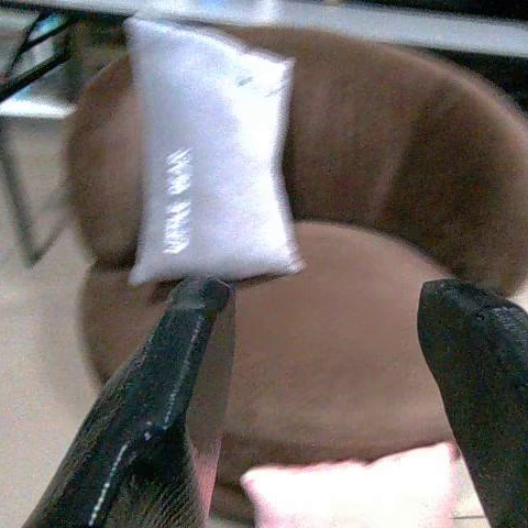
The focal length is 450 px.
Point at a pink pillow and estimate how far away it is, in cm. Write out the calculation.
Location: (350, 491)
Edge pixels: (241, 485), (460, 485)
Span in the image = 460 - 241 = 219 px
Physical span ≈ 26.7 cm
Distance = focal length * physical span / span in the image = 450 * 26.7 / 219 = 54.9 cm
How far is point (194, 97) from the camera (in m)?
0.65
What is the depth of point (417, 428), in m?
0.56
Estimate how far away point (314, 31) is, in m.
0.89
